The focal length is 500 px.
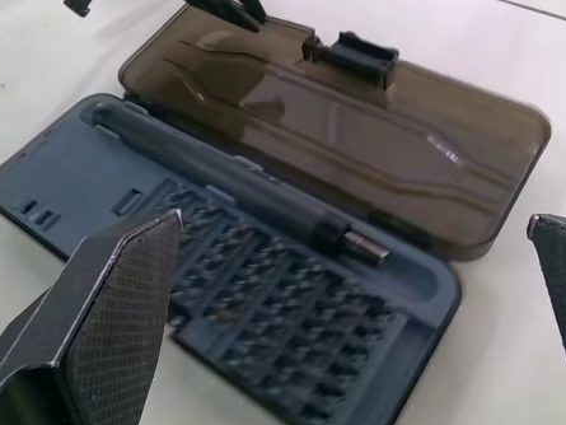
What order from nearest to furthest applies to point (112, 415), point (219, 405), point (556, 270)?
point (112, 415) → point (556, 270) → point (219, 405)

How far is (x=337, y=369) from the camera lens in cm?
17.3

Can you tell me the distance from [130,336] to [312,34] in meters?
0.244

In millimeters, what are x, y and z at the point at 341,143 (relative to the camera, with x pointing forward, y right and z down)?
(239, 28, -33)

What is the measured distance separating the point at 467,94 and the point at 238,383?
0.175 m

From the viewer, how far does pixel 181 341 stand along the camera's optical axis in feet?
0.608

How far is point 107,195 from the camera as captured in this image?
0.749ft

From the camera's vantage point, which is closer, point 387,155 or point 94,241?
point 94,241

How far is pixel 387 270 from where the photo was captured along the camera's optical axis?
0.640 ft

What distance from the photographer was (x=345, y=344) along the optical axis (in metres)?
0.178

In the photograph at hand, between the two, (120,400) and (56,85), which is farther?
(56,85)

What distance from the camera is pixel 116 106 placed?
0.252 metres

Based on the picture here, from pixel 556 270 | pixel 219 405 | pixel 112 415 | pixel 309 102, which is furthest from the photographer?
pixel 309 102

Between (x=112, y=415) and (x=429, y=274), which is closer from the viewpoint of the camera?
(x=112, y=415)

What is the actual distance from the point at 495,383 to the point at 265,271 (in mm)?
90

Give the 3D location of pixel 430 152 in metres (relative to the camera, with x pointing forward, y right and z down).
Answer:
(0.230, 0.067, -0.028)

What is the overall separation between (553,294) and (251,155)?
16.5 cm

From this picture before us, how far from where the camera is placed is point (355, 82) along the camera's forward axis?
26.2 cm

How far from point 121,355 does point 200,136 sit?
0.621 feet

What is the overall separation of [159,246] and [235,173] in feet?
0.443

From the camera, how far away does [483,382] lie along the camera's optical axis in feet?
0.566

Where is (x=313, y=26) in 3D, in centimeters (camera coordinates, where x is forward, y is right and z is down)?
(30.8, 1.9, -11.5)

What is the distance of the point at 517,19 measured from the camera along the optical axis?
0.295 metres
